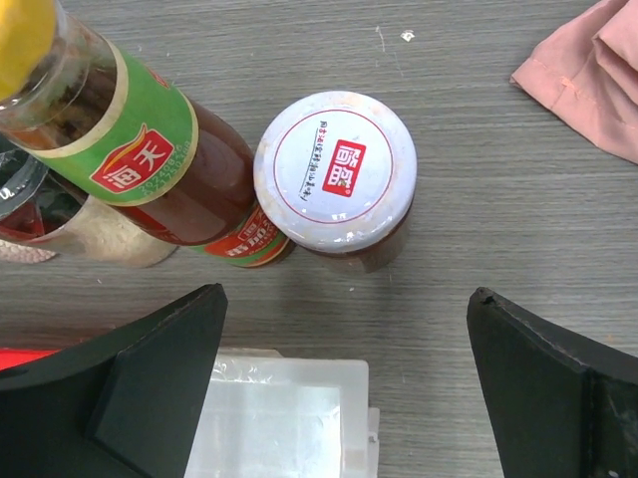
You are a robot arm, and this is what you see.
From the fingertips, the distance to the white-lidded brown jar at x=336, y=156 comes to 5.1 cm.
